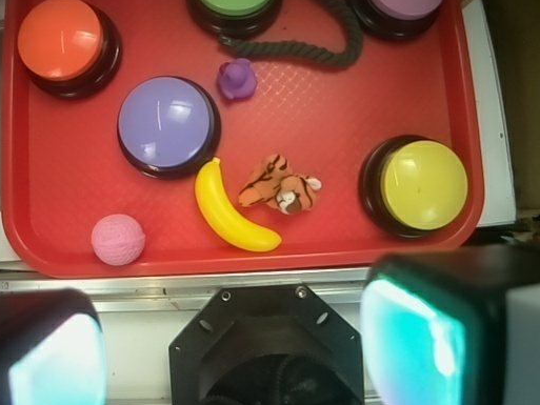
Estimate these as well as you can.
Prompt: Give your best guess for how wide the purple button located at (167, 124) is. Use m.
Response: 0.082

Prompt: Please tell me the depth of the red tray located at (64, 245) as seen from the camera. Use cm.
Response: 28.9

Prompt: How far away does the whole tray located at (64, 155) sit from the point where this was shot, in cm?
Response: 29.5

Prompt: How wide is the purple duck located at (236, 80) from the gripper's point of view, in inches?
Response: 1.3

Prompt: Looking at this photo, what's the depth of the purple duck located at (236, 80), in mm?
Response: 281

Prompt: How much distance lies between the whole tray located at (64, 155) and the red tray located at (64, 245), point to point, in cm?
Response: 7.7

